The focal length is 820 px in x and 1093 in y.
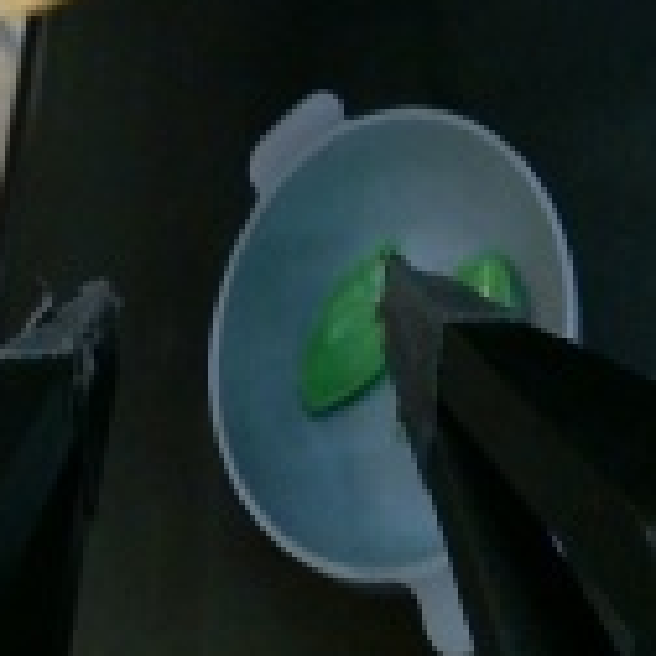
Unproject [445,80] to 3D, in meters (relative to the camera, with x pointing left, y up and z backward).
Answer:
(-0.049, 0.080, -0.354)

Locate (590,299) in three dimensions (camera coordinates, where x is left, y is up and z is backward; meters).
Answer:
(-0.089, 0.008, -0.298)

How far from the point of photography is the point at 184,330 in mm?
369

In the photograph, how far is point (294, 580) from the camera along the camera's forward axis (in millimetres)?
309

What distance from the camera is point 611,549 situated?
83 mm

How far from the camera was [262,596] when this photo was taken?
31.2 cm

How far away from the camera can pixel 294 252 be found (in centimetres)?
32.2

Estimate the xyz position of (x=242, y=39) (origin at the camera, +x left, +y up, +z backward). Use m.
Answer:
(0.045, 0.113, -0.418)

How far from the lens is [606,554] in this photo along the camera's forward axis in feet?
0.276

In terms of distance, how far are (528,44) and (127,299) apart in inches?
7.91

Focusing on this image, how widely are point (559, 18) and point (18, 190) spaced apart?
0.299m

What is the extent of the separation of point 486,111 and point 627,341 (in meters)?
0.093

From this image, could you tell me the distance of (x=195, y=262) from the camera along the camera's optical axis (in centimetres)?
38.1

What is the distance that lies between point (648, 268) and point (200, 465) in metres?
0.177

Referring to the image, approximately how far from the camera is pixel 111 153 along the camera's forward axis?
1.417 feet

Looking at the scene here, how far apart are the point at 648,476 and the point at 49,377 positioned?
2.74 inches

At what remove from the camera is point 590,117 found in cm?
31.9

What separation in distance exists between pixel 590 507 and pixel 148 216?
0.342 metres
